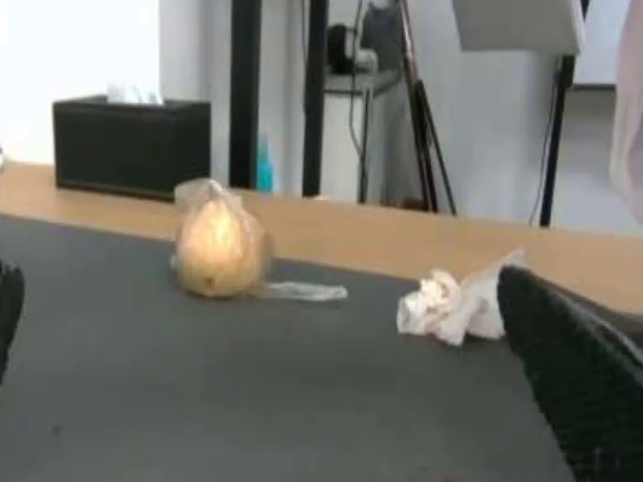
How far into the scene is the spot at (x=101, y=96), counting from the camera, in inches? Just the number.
35.1

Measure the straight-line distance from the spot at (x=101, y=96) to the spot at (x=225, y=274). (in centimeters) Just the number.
50.7

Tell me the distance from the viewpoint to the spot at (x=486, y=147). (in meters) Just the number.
2.970

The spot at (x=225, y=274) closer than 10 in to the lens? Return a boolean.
False

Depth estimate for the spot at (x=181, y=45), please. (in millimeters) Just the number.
972

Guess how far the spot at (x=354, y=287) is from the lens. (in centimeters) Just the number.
56.0

